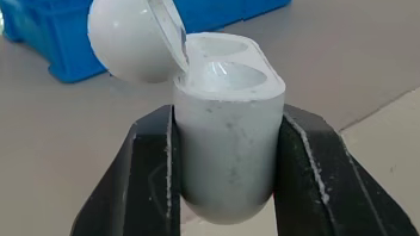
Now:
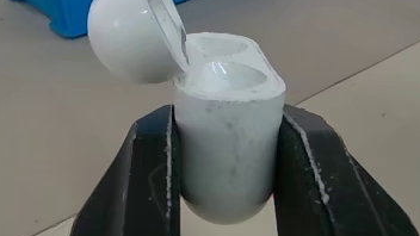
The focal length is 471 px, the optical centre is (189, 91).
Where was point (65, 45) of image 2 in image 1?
[64, 89]
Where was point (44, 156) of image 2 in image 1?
[44, 216]
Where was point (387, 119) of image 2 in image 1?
[393, 172]
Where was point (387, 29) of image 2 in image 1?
[389, 69]
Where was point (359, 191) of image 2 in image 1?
on the gripper
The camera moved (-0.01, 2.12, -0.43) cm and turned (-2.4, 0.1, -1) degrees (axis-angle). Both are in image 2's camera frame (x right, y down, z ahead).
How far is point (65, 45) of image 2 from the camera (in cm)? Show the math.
In image 1: (64, 89)
Lens distortion: small
Corrected for the turn = (64, 89) rotated by (2.4, -0.1, 1) degrees = (63, 67)
Disparity in y = 67 - 45 = 22 px
Pixels from centre = 67 - 91 = -24 px
Depth = (focal length * move down - pixels from centre * move ahead) / disparity = (471 * 2.12 - (-24) * (-0.43)) / 22 = (998.52 - 10.32) / 22 = 988.2 / 22 = 44.9 cm
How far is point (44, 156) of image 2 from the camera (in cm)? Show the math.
In image 1: (44, 216)
Lens distortion: small
Corrected for the turn = (44, 216) rotated by (2.4, -0.1, 1) degrees = (43, 193)
Disparity in y = 193 - 156 = 37 px
Pixels from centre = 193 - 91 = 102 px
Depth = (focal length * move down - pixels from centre * move ahead) / disparity = (471 * 2.12 - 102 * (-0.43)) / 37 = (998.52 - (-43.86)) / 37 = 1042.38 / 37 = 28.2 cm
